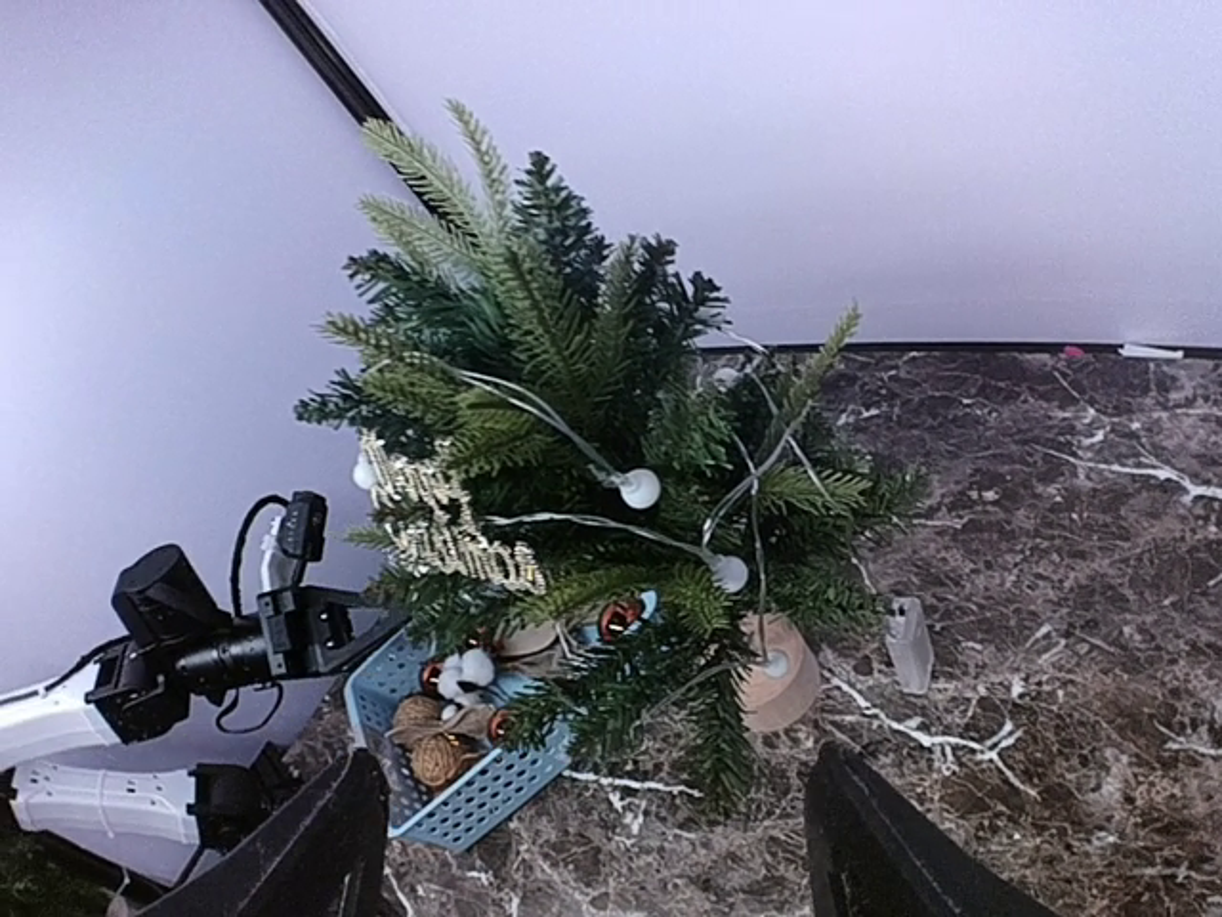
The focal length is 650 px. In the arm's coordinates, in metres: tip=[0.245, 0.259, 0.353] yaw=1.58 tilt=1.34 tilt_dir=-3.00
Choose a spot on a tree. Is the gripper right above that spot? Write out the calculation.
Tree: pixel (527, 344)
Spot straight below the gripper: below the picture
Offset right in the picture ≈ -0.025 m
Offset up in the picture ≈ 0.151 m
Picture right, in the arm's axes = (cos(yaw), sin(yaw)) = (cos(1.58), sin(1.58)) = (-0.009, 1.000)
Picture up, in the arm's axes = (-sin(yaw), cos(yaw)) = (-1.000, -0.009)
Move = offset right × picture right + offset up × picture up = -0.025 × (-0.009, 1.000) + 0.151 × (-1.000, -0.009) = (-0.151, -0.026) m
New position = tip + move = (0.245, 0.259) + (-0.151, -0.026) = (0.094, 0.233) m
Distance to move = √((-0.151)² + (-0.026)²) = 0.153 m
Lined up (within 0.02 m)? 0.153 ≥ 0.02, so no
